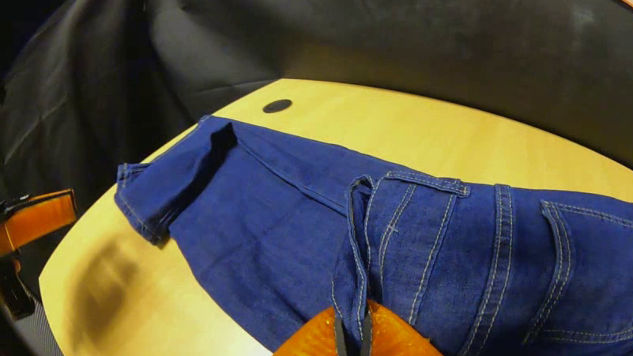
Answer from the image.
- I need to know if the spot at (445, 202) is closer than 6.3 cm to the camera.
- No.
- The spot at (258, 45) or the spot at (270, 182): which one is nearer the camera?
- The spot at (270, 182).
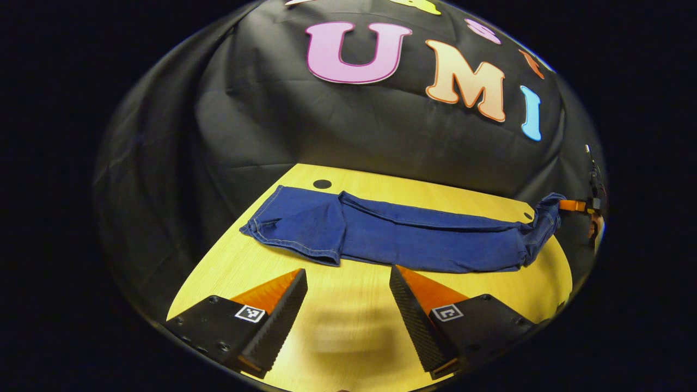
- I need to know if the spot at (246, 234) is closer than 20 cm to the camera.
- No.
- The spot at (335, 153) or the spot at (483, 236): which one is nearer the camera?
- The spot at (483, 236).
